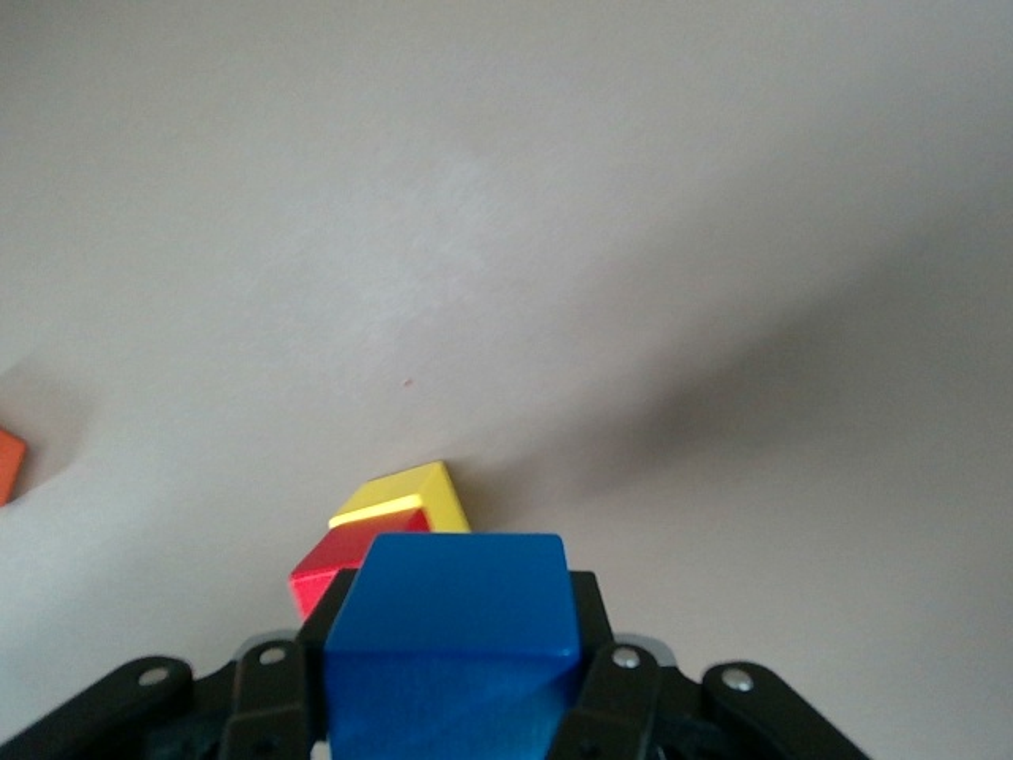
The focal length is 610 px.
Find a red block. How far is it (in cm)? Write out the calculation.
Location: (342, 550)
Endpoints: (293, 591), (408, 509)
Apparent size = sqrt((408 - 293)^2 + (591 - 509)^2) = 141 px
Real size ≈ 6.3 cm
Distance from the camera = focal length * real size / apparent size = 610 * 6.3 / 141 = 27.3 cm
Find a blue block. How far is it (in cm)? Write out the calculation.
Location: (451, 653)
Endpoints: (325, 646), (578, 646)
Apparent size = 578 - 325 = 253 px
Real size ≈ 4.8 cm
Distance from the camera = focal length * real size / apparent size = 610 * 4.8 / 253 = 11.6 cm
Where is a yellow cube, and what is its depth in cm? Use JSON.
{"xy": [423, 486], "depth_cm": 31.0}
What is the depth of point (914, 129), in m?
0.275
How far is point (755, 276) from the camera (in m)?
0.298
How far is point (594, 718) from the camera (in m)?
0.091
